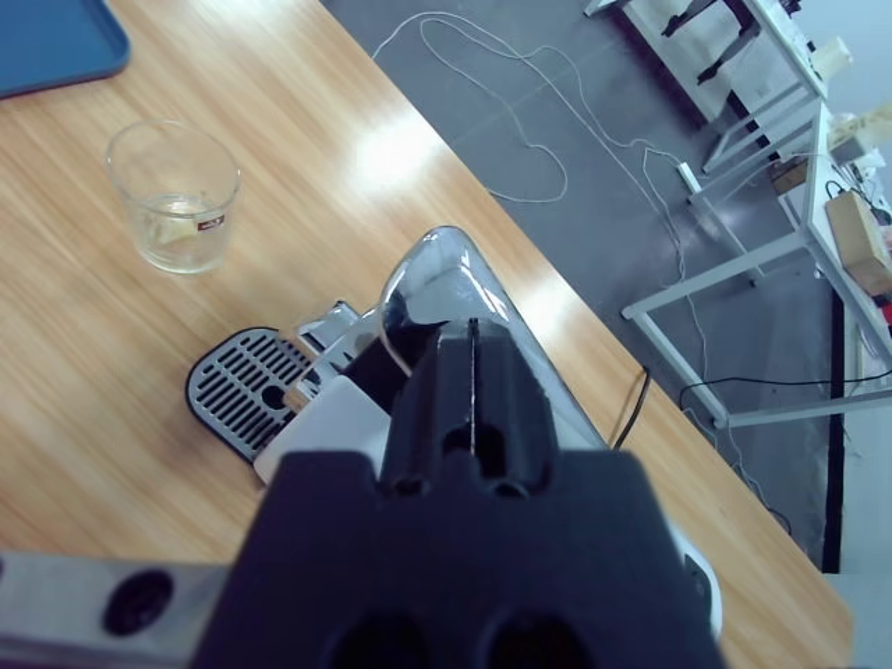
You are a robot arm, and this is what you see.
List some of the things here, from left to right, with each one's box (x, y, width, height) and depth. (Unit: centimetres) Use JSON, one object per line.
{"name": "blue tray", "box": [0, 0, 130, 98], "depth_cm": 30.6}
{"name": "clear glass cup", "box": [105, 120, 135, 153], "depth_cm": 31.6}
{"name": "white metal desk", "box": [585, 0, 243, 173], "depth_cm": 282.2}
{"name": "white metal desk", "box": [622, 103, 270, 325], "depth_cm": 120.0}
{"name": "white power strip", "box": [677, 162, 24, 32], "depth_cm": 254.7}
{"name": "cardboard box", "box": [769, 157, 39, 38], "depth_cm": 326.0}
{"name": "cardboard box", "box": [826, 191, 66, 104], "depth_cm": 117.9}

